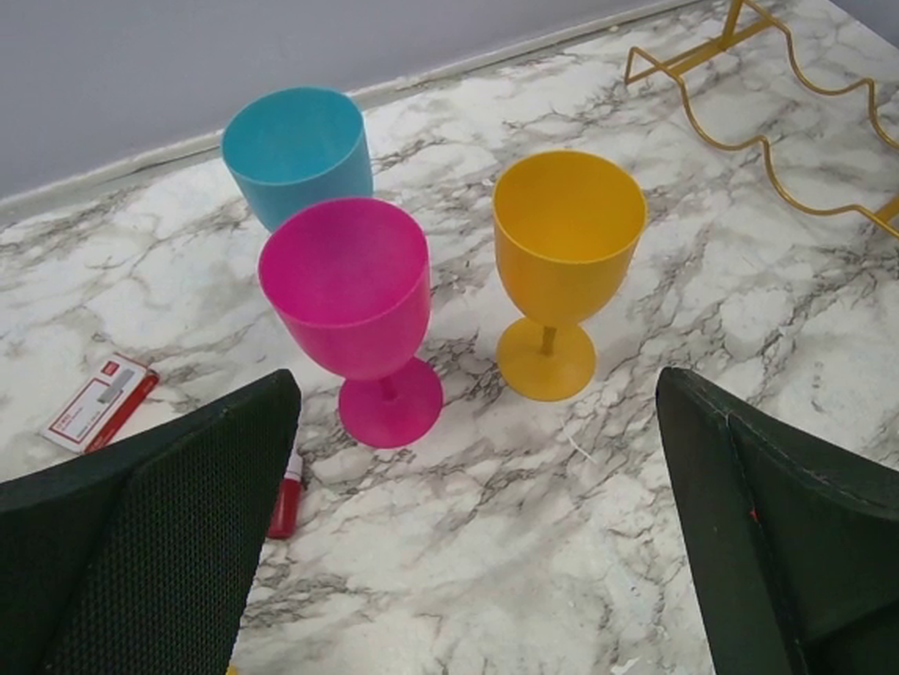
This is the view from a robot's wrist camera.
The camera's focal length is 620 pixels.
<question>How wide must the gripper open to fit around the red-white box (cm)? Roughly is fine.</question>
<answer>4 centimetres.</answer>
